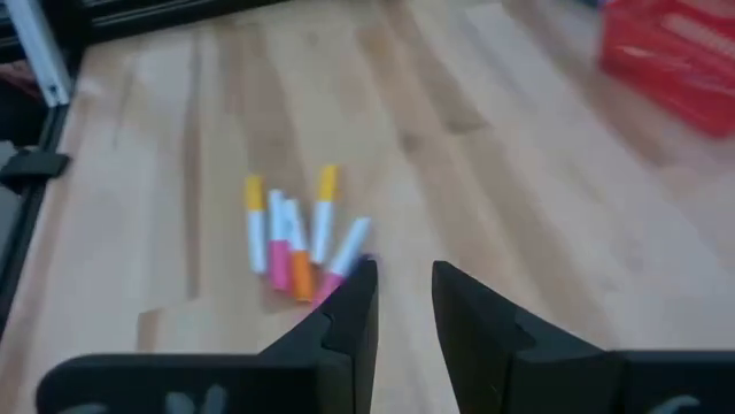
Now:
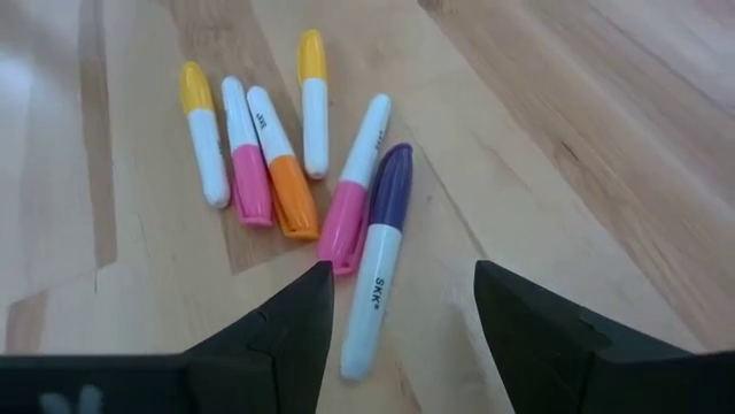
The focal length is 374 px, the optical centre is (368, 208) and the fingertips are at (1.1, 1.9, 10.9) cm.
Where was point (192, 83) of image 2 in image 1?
[251, 191]
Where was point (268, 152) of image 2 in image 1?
[292, 246]
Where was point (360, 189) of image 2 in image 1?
[339, 278]
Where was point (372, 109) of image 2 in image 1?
[356, 228]
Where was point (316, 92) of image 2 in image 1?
[324, 213]
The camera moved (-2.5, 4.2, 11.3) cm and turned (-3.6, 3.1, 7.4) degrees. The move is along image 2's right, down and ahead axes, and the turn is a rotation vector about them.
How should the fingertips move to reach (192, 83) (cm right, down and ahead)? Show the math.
Match in image 1: (251, 191)
Lens distortion: small
Without the rotation = (251, 191) rotated by (3.6, -3.1, -7.4) degrees = (225, 184)
Disparity in y = 184 - 83 = 101 px
Pixels from centre = 184 - 208 = -24 px
Depth = (focal length · move down - pixels from centre · move ahead) / disparity = (374 · 4.2 - (-24) · 11.3) / 101 = (1570.8 - (-271.2)) / 101 = 1842 / 101 = 18.2 cm
Right of the camera = (x - centre x) · depth / focal length = (192 - 368) · 18.2 / 374 = -8.6 cm
Down from the camera = (y - centre y) · depth / focal length = (83 - 208) · 18.2 / 374 = -6.1 cm
From the fingertips = (right, down, depth) - fingertips = (-8.6, -6.1, 18.2) - (1.1, 1.9, 10.9) = (-9.7, -8.0, 7.3) cm
Would closing now pinch that exact spot? no
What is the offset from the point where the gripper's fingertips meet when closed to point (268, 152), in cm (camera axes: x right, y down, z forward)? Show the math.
Match in image 1: (292, 246)
Lens distortion: small
Without the rotation = (292, 246) rotated by (3.6, -3.1, -7.4) degrees = (275, 234)
Disparity in y = 234 - 152 = 82 px
Pixels from centre = 234 - 208 = 26 px
Depth = (focal length · move down - pixels from centre · move ahead) / disparity = (374 · 4.2 - 26 · 11.3) / 82 = (1570.8 - 293.8) / 82 = 1277 / 82 = 15.6 cm
Right of the camera = (x - centre x) · depth / focal length = (268 - 368) · 15.6 / 374 = -4.2 cm
Down from the camera = (y - centre y) · depth / focal length = (152 - 208) · 15.6 / 374 = -2.3 cm
From the fingertips = (right, down, depth) - fingertips = (-4.2, -2.3, 15.6) - (1.1, 1.9, 10.9) = (-5.3, -4.2, 4.7) cm
Would closing now pinch that exact spot? no
